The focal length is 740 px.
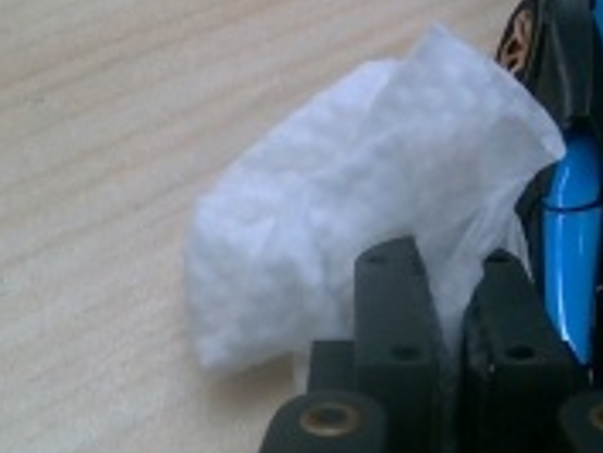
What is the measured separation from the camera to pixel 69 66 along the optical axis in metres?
0.14

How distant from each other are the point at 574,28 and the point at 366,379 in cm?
7.6

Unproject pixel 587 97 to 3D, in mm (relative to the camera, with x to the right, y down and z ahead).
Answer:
(45, -20, 113)

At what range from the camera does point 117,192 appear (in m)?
0.13

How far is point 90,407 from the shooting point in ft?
0.38

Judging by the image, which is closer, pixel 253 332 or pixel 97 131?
pixel 253 332

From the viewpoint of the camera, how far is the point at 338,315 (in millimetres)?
94

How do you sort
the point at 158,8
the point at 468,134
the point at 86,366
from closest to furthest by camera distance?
1. the point at 468,134
2. the point at 86,366
3. the point at 158,8

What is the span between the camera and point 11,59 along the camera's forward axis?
0.14 m

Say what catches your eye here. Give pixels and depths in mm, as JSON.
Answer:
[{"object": "crumpled white wipe", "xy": [352, 189], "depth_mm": 95}]

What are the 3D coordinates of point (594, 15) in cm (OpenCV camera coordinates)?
(4.8, -3.4, 11.9)

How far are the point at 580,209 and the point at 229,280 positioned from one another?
5.2cm

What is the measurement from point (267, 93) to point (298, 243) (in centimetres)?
5.2

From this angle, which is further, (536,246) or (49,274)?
(49,274)

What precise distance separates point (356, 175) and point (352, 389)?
0.03 m

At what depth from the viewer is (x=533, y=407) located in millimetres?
70

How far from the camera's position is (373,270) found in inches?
3.49

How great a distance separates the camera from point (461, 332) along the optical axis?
0.283 feet
